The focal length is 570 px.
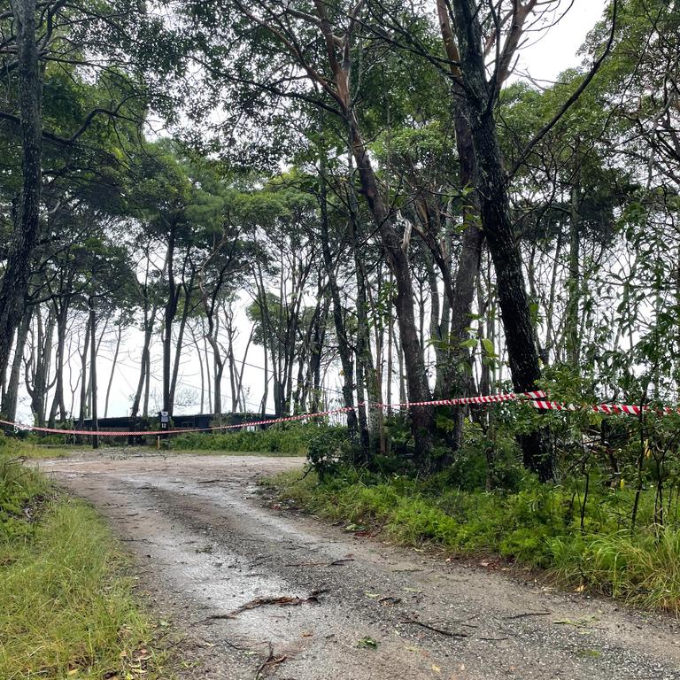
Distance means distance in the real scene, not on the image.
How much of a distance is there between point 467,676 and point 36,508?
19.1ft

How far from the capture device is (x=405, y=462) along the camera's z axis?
836 cm

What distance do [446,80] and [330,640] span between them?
818cm

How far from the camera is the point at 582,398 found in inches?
177

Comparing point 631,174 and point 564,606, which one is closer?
point 564,606

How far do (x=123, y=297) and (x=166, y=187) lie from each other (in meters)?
9.60

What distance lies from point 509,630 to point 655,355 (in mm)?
2091

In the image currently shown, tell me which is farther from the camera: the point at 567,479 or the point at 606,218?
the point at 606,218

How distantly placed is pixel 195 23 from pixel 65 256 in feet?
42.1

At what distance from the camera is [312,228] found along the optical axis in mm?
21078

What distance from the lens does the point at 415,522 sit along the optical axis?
19.0 ft

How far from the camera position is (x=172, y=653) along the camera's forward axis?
3240 mm

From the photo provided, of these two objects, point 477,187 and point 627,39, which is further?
point 627,39

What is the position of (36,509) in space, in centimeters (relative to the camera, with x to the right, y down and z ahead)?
(-361, 202, 683)

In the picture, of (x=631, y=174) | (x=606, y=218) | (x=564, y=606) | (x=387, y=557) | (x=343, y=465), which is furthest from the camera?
(x=606, y=218)

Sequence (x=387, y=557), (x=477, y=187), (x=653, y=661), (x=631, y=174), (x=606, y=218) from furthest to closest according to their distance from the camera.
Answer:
1. (x=606, y=218)
2. (x=631, y=174)
3. (x=477, y=187)
4. (x=387, y=557)
5. (x=653, y=661)

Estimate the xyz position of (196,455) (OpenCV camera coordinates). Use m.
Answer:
(-4.10, 3.29, 16.34)

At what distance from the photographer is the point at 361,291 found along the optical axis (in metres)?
9.13

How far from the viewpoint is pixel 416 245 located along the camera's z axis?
1883cm

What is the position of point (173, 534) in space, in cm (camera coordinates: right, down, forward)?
(-180, 210, 619)

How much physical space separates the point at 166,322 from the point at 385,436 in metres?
15.7

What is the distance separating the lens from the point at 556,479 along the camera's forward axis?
5.88 metres

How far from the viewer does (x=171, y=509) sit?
7.54 metres
